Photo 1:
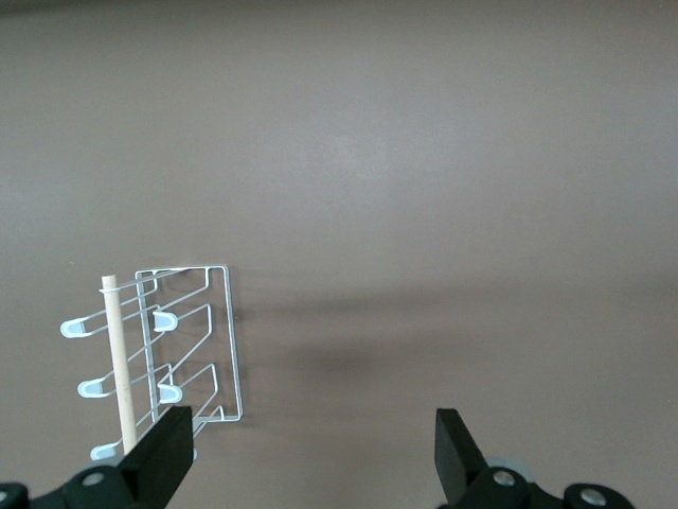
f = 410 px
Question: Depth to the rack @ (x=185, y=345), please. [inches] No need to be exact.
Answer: About 23 inches.

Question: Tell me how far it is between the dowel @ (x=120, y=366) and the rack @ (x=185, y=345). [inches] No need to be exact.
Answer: About 7 inches.

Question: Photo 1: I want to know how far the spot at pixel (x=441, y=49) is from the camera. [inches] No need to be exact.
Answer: About 21 inches.

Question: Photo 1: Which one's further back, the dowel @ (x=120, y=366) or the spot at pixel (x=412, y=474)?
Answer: The spot at pixel (x=412, y=474).

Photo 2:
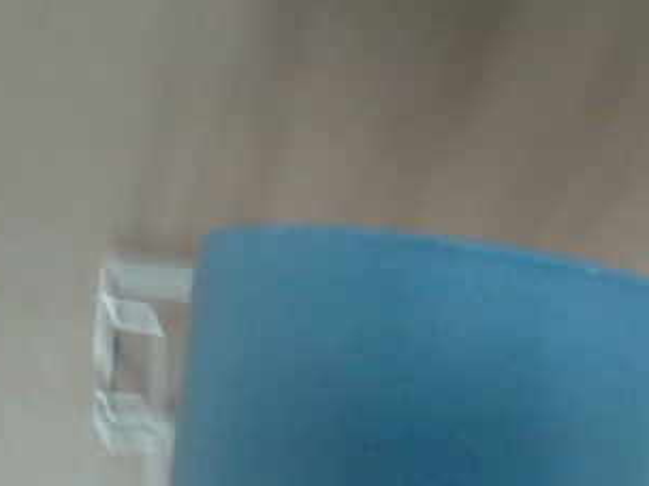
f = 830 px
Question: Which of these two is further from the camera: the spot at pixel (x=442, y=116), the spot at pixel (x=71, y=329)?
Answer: The spot at pixel (x=71, y=329).

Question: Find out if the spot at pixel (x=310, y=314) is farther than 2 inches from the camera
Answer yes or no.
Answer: Yes.

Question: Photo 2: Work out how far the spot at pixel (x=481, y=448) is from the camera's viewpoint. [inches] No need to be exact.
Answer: About 4 inches.

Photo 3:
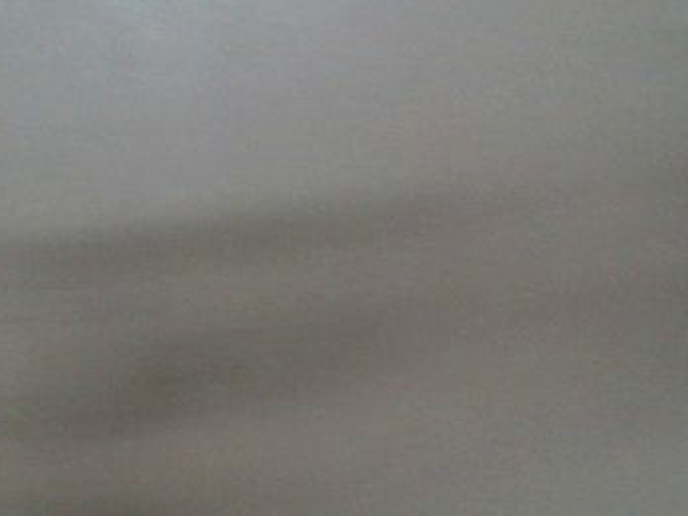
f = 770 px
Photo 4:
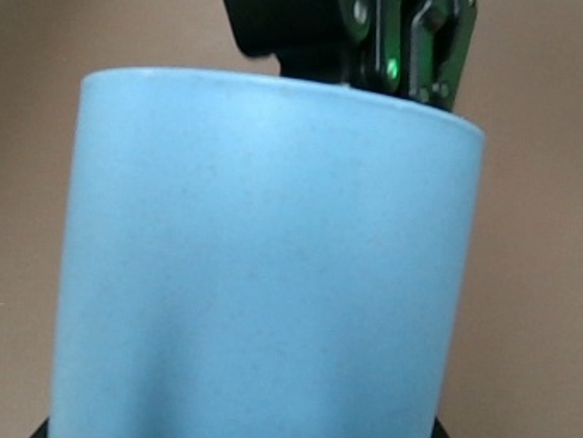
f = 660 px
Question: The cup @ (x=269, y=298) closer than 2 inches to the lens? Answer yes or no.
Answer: No.

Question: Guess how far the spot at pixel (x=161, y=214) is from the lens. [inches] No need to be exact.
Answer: About 4 inches.

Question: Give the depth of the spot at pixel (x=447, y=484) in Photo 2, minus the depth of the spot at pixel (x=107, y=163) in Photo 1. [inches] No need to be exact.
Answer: -19 inches.

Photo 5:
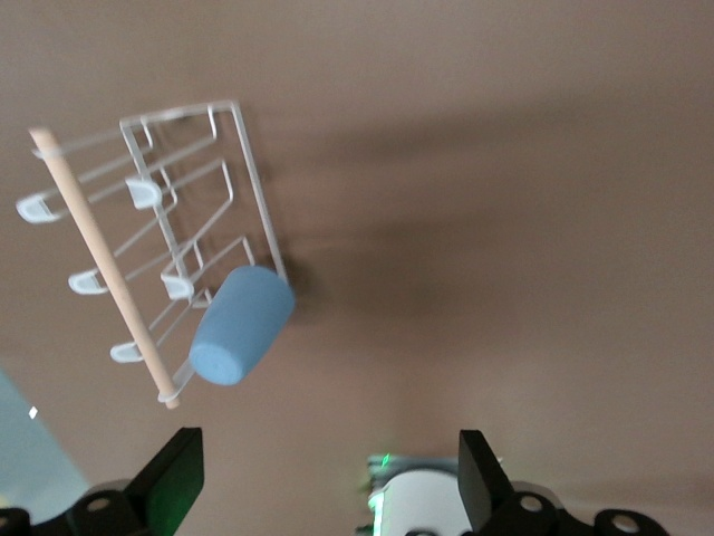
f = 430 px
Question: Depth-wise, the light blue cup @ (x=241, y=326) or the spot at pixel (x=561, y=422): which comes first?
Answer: The light blue cup @ (x=241, y=326).

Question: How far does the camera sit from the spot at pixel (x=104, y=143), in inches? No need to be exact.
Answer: About 18 inches.

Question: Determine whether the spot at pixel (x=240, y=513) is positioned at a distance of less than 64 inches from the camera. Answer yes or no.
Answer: Yes.

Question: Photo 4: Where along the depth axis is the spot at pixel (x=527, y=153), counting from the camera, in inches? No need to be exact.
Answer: About 22 inches.

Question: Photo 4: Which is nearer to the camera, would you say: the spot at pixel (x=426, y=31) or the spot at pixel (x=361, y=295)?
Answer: The spot at pixel (x=361, y=295).

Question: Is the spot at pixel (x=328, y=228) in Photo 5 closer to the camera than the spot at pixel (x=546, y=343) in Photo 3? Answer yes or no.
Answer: Yes.

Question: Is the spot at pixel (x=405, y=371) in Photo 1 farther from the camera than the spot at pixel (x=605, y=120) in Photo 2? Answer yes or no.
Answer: Yes.

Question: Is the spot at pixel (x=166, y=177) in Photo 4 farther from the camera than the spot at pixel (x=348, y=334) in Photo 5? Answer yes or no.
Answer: No.

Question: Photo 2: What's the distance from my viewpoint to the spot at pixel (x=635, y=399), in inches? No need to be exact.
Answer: About 4 inches.

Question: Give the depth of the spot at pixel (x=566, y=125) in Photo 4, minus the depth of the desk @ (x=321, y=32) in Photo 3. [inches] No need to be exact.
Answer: 3 inches.

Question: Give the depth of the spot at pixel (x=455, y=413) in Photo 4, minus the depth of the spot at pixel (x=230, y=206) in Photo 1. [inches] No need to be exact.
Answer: -3 inches.

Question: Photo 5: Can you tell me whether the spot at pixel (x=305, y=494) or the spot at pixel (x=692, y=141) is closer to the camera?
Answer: The spot at pixel (x=692, y=141).

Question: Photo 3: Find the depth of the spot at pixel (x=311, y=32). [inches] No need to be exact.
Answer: About 19 inches.

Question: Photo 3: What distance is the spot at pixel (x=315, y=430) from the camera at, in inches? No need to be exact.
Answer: About 21 inches.

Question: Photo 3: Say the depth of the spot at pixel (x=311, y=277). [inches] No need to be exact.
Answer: About 20 inches.

